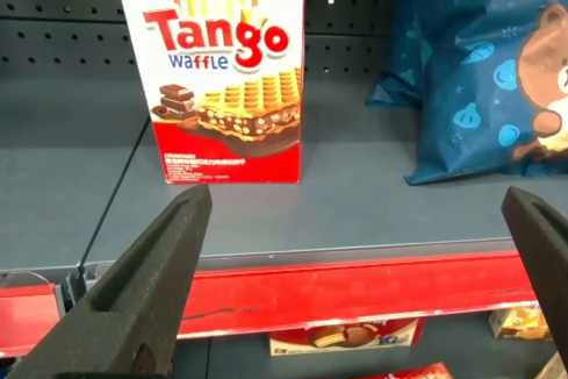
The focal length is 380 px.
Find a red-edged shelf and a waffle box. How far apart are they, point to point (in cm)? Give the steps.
Red-edged shelf: pixel (369, 285), depth ≈ 23.3 cm
Waffle box: pixel (224, 87), depth ≈ 23.1 cm
Gap in the image plane ≈ 15.1 cm
Depth gap = 23.3 - 23.1 = 0.2 cm
Straight-line distance = √(gap in the image plane² + depth gap²) = √(15.1² + 0.2²) = 15.1 cm
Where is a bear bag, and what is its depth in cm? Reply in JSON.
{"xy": [520, 87], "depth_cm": 25.7}
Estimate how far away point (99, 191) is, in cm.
25.8
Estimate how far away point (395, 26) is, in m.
0.381
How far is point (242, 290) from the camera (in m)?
0.218
